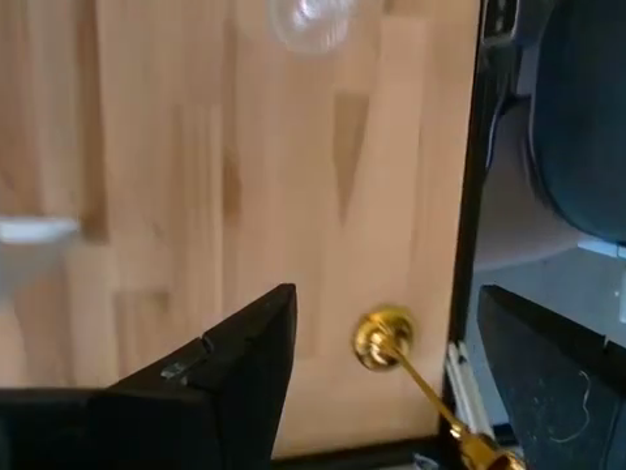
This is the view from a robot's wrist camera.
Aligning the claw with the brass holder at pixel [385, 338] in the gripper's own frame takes 0.9 in right and 7.1 in down.
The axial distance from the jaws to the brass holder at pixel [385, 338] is 10.4 in.
